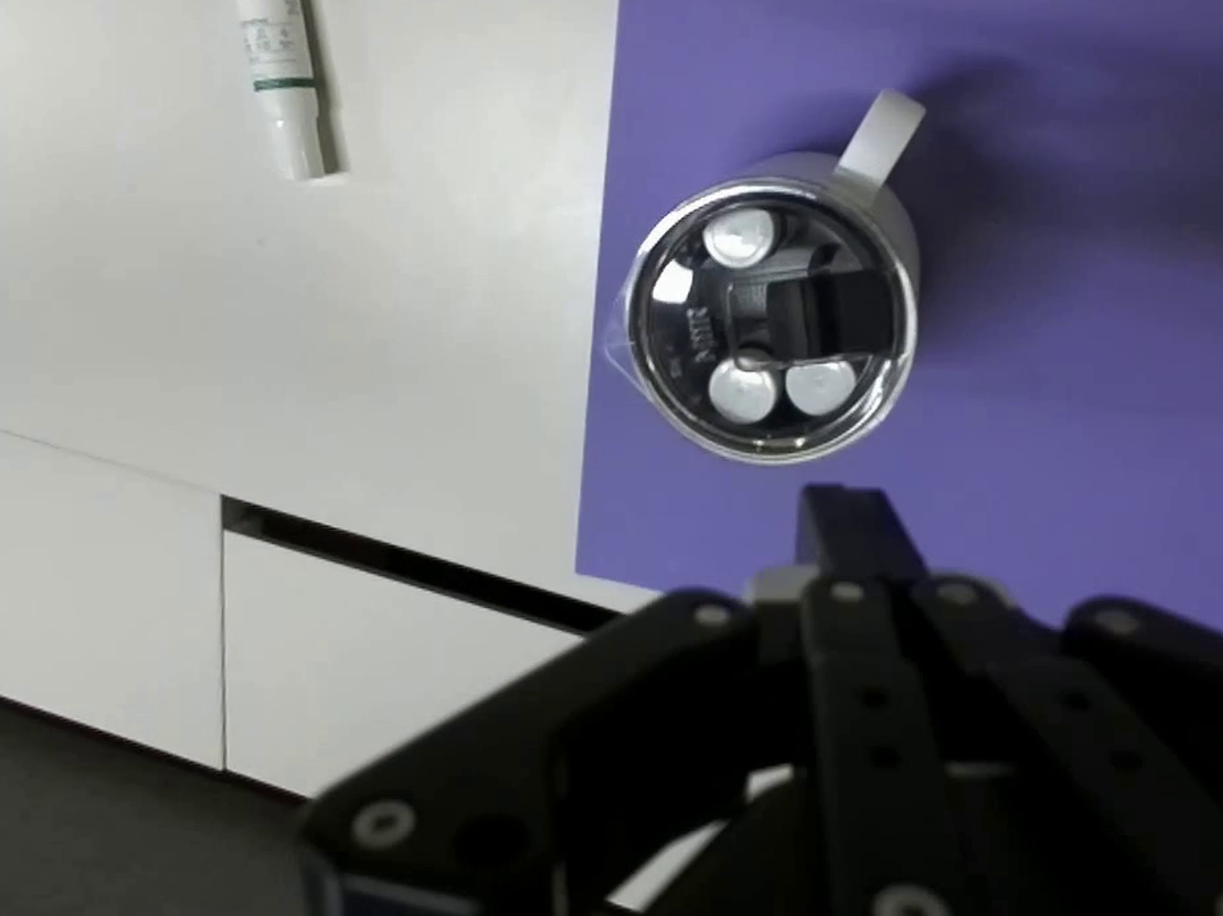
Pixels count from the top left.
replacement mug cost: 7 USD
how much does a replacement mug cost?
7 USD

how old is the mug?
Can't tell the mug's age from a photo.

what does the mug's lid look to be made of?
clear plastic

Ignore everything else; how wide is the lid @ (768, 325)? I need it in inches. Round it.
3

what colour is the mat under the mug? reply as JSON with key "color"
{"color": "purple"}

